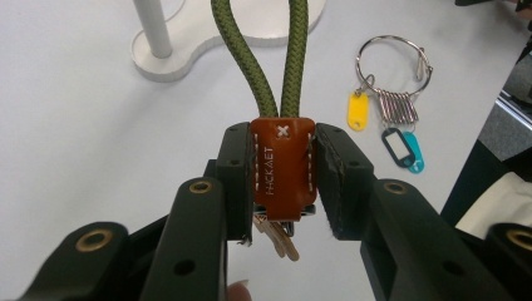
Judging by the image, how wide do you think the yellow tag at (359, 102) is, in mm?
23

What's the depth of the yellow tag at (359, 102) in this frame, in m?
0.305

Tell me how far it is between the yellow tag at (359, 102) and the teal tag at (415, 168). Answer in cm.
9.6

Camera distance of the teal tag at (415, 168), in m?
0.299

